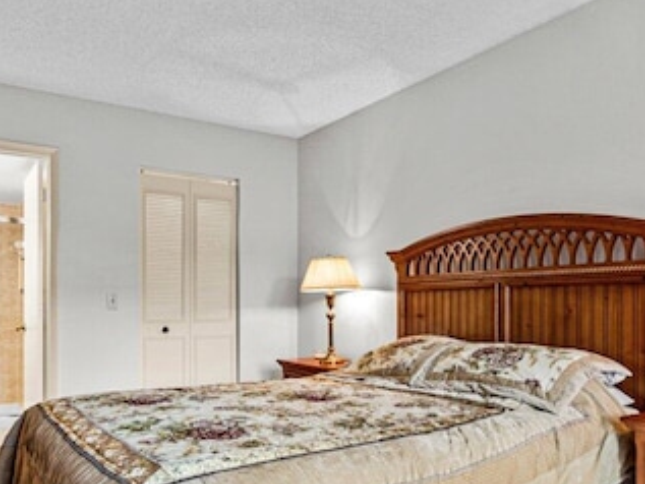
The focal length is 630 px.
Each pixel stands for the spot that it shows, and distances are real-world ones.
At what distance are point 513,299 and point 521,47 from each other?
1343mm

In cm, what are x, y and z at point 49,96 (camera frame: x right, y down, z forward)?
(-185, -98, 432)

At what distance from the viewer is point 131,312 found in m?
4.54

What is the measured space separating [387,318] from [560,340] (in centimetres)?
146

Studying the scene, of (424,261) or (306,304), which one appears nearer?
(424,261)

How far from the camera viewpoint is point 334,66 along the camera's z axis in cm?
383

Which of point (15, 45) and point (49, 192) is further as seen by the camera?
point (49, 192)

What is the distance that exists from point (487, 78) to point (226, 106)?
1894 millimetres

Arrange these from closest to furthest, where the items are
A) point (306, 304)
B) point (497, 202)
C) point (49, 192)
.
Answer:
point (497, 202), point (49, 192), point (306, 304)

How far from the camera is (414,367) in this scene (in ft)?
9.88

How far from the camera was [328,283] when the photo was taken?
424 centimetres

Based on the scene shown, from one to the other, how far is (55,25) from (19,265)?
480 cm

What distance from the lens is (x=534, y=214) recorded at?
321 cm

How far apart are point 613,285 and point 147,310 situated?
3.20m

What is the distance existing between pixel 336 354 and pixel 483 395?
2.01m

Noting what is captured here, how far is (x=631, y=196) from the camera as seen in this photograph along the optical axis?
2835 millimetres

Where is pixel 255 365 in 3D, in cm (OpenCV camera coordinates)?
(-55, 101, 511)

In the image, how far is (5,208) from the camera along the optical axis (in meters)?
7.33

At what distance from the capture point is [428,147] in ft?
13.1

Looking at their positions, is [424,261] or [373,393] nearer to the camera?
[373,393]

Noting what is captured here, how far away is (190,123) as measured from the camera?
193 inches

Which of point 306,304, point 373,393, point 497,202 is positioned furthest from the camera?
point 306,304

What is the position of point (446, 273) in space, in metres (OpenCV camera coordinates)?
(0.72, 0.19, 3.64)
